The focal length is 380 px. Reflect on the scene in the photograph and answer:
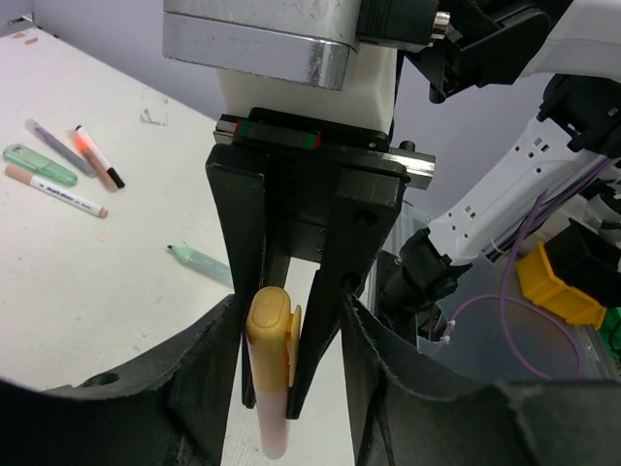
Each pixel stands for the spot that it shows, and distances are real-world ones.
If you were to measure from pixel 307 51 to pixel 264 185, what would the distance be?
5.5cm

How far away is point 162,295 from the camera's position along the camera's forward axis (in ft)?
1.456

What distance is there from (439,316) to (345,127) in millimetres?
564

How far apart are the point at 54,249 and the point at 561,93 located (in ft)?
1.845

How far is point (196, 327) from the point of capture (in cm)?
10.5

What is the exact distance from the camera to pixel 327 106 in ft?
0.397

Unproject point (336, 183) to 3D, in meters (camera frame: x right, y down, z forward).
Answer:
(0.007, -0.018, 0.132)

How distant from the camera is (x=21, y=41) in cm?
61.7

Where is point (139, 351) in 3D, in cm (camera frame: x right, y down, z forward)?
(-18.5, 12.1, 39.1)

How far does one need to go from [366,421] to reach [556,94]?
0.420 meters

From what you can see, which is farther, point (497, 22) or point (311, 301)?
point (497, 22)

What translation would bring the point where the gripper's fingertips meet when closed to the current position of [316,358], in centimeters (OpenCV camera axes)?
(0.8, 2.8, 1.4)

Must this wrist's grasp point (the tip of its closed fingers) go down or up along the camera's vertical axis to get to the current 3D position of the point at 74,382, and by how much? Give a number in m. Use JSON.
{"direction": "down", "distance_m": 0.112}

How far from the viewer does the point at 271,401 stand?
0.514ft

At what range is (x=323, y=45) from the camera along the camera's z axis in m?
0.073

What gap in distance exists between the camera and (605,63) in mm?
265

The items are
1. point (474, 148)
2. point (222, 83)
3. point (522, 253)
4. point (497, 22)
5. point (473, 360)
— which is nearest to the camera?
point (222, 83)

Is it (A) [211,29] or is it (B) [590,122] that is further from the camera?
(B) [590,122]

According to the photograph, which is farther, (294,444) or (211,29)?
(294,444)

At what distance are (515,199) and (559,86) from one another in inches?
4.74

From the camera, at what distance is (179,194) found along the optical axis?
55.9cm

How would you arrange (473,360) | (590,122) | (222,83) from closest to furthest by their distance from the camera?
(222,83)
(590,122)
(473,360)

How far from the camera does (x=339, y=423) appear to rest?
440 millimetres

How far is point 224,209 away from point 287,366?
0.065 metres

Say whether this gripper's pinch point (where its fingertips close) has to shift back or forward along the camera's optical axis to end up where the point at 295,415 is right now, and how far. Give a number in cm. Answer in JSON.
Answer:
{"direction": "forward", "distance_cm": 2.2}

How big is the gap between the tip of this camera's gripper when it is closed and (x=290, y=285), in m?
0.397

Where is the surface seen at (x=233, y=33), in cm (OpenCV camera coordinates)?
(-1.7, -4.0, 7.5)
